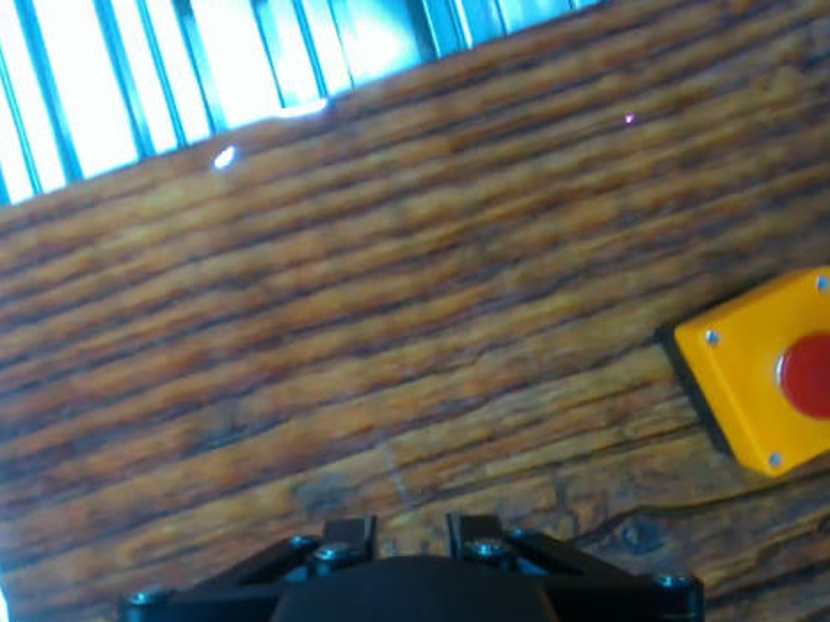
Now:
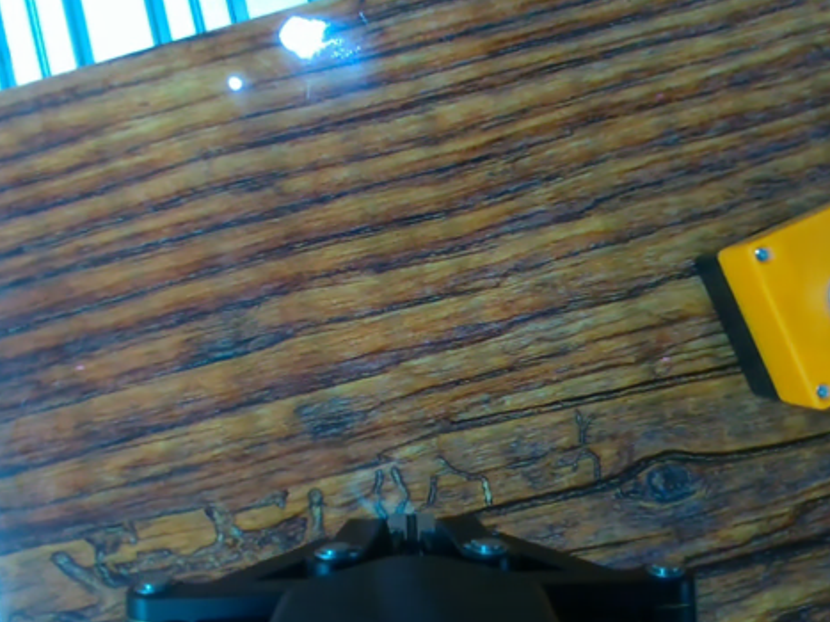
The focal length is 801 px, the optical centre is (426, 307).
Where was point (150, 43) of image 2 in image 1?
[135, 158]
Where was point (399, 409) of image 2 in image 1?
[388, 483]
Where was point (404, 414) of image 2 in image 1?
[393, 487]
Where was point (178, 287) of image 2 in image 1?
[176, 382]
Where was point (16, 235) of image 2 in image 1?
[21, 343]
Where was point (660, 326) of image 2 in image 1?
[626, 392]
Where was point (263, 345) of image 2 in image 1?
[258, 431]
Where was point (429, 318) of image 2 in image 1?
[411, 398]
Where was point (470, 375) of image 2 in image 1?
[452, 447]
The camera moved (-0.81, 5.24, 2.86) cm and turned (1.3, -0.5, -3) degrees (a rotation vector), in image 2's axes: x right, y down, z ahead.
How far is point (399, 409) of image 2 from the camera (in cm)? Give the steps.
Same point in image 1: (388, 483)
Lens distortion: small
Without the rotation = (388, 483) rotated by (-1.3, 0.5, 3) degrees = (385, 500)
Disparity in y = 500 - 409 = 91 px
Pixels from centre = 500 - 307 = 193 px
Depth = (focal length * move down - pixels from centre * move ahead) / disparity = (801 * 5.24 - 193 * 2.86) / 91 = (4197.24 - 551.98) / 91 = 3645.26 / 91 = 40.1 cm
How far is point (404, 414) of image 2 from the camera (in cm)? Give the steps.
Same point in image 1: (393, 487)
Lens distortion: small
Without the rotation = (393, 487) rotated by (-1.3, 0.5, 3) degrees = (390, 504)
Disparity in y = 504 - 414 = 90 px
Pixels from centre = 504 - 307 = 197 px
Depth = (focal length * move down - pixels from centre * move ahead) / disparity = (801 * 5.24 - 197 * 2.86) / 90 = (4197.24 - 563.42) / 90 = 3633.82 / 90 = 40.4 cm
